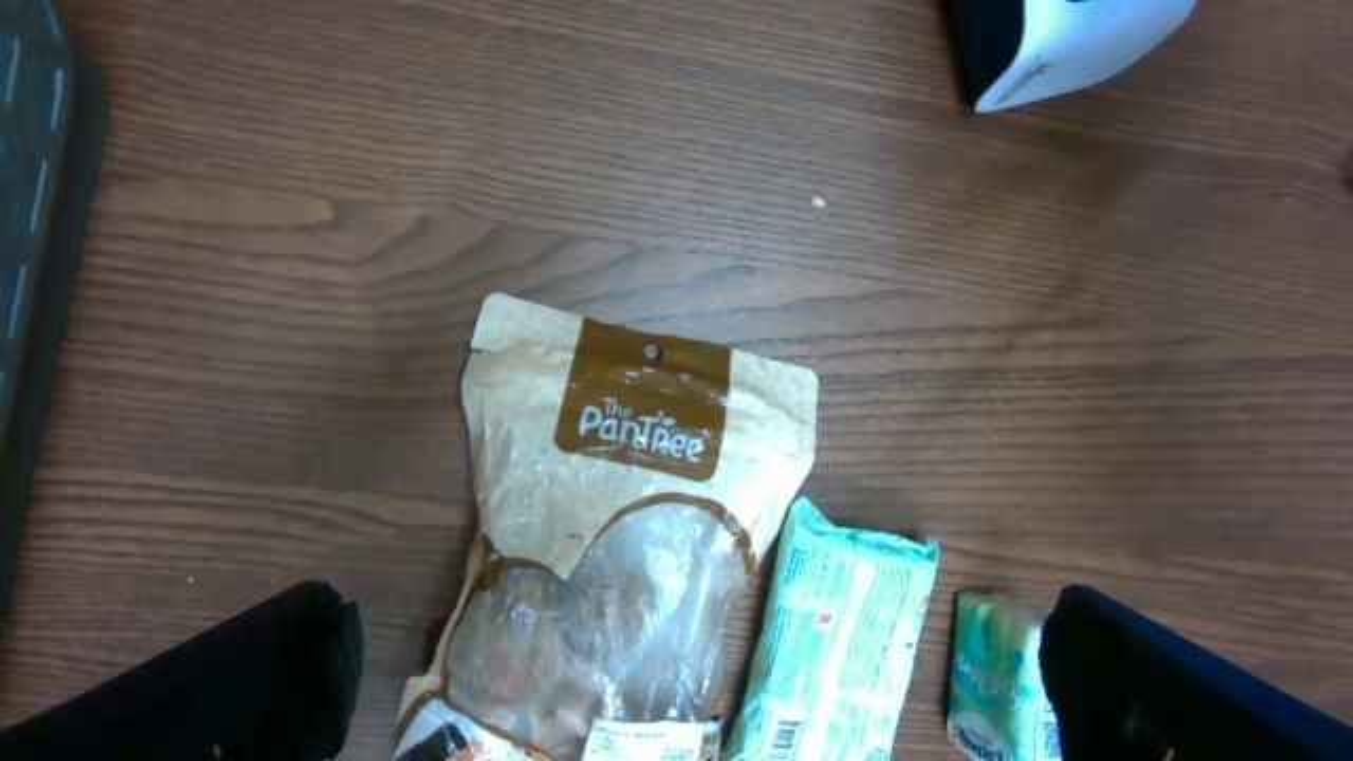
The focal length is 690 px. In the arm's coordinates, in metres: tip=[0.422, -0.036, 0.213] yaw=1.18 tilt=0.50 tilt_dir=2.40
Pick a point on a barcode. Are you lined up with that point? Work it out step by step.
Barcode: at (787, 728)
Where the gripper would land: (591, 469)
Offset right in the image ≈ 0.088 m
Offset up in the image ≈ -0.117 m
Image right, in the arm's axes = (cos(yaw), sin(yaw)) = (cos(1.18), sin(1.18)) = (0.381, 0.925)
Image up, in the arm's axes = (-sin(yaw), cos(yaw)) = (-0.925, 0.381)
Move = offset right · image right + offset up · image up = 0.088 · (0.381, 0.925) + (-0.117) · (-0.925, 0.381) = (0.142, 0.037) m
Target = tip + move = (0.422, -0.036) + (0.142, 0.037) = (0.564, 0.001) m
Length of the move = √(0.142² + 0.037²) = 0.147 m
Lined up (within 0.02 m)? 0.147 ≥ 0.02, so no
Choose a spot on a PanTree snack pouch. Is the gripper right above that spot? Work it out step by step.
PanTree snack pouch: at (645, 432)
Where the gripper would land: (591, 469)
Offset right in the image ≈ 0.023 m
Offset up in the image ≈ 0.015 m
Image right, in the arm's axes = (cos(yaw), sin(yaw)) = (cos(1.18), sin(1.18)) = (0.381, 0.925)
Image up, in the arm's axes = (-sin(yaw), cos(yaw)) = (-0.925, 0.381)
Move = offset right · image right + offset up · image up = 0.023 · (0.381, 0.925) + 0.015 · (-0.925, 0.381) = (-0.005, 0.027) m
Target = tip + move = (0.422, -0.036) + (-0.005, 0.027) = (0.417, -0.009) m
Length of the move = √((-0.005)² + 0.027²) = 0.027 m
Lined up (within 0.02 m)? 0.027 ≥ 0.02, so no
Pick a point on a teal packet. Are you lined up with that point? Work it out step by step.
Teal packet: at (853, 584)
Where the gripper would land: (591, 469)
Offset right in the image ≈ 0.116 m
Offset up in the image ≈ -0.053 m
Image right, in the arm's axes = (cos(yaw), sin(yaw)) = (cos(1.18), sin(1.18)) = (0.381, 0.925)
Image up, in the arm's axes = (-sin(yaw), cos(yaw)) = (-0.925, 0.381)
Move = offset right · image right + offset up · image up = 0.116 · (0.381, 0.925) + (-0.053) · (-0.925, 0.381) = (0.093, 0.087) m
Target = tip + move = (0.422, -0.036) + (0.093, 0.087) = (0.515, 0.051) m
Length of the move = √(0.093² + 0.087²) = 0.127 m
Lined up (within 0.02 m)? 0.127 ≥ 0.02, so no
